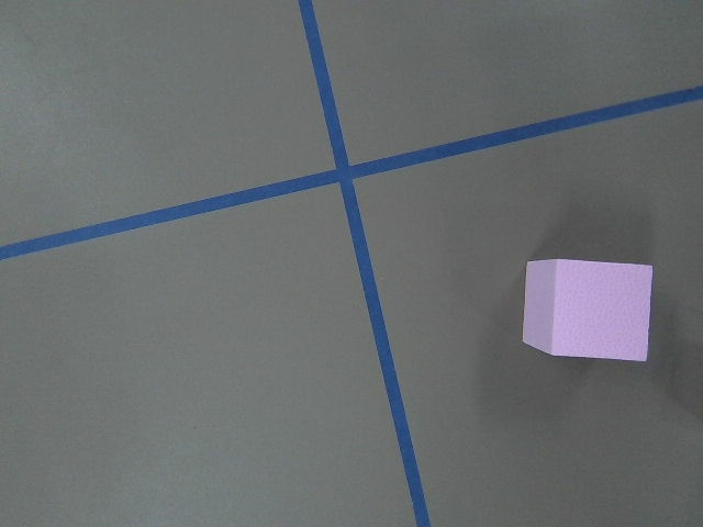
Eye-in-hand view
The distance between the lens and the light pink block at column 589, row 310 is 0.318m.
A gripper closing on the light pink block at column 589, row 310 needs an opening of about 0.081m.
